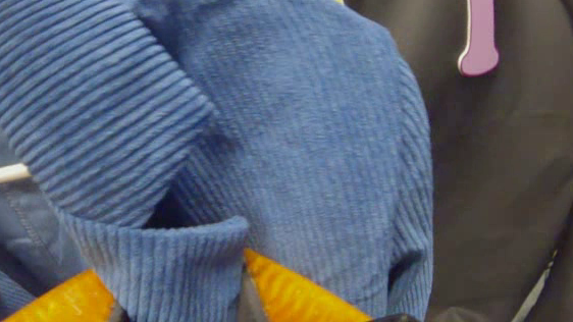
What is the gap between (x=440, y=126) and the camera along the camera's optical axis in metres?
0.565

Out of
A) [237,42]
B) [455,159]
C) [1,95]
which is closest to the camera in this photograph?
[1,95]

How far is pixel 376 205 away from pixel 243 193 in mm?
47

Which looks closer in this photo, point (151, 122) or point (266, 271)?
point (151, 122)

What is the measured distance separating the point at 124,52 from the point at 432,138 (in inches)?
23.50

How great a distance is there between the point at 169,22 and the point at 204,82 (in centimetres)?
2.5

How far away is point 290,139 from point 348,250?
2.01 inches

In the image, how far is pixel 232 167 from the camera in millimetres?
110

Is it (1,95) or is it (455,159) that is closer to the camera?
(1,95)

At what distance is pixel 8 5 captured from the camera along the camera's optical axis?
0.054 m

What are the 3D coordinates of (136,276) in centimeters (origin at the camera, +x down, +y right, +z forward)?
(4.1, -4.2, 8.6)

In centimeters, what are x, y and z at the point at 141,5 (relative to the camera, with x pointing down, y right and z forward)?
(-5.4, -4.2, 8.2)

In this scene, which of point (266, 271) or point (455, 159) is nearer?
point (266, 271)

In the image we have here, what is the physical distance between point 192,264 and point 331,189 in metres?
0.053

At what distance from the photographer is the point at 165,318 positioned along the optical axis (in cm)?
9.2

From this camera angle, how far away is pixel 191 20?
3.59 inches

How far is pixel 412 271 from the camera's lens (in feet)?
0.476

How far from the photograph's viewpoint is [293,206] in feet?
0.370

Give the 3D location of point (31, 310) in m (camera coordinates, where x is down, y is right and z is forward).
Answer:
(0.058, -0.072, 0.069)

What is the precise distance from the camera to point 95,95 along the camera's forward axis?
0.074 m

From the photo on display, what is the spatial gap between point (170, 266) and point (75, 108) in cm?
5.9

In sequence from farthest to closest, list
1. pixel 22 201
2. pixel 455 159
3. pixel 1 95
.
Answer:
pixel 455 159
pixel 22 201
pixel 1 95

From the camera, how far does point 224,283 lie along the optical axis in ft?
0.350
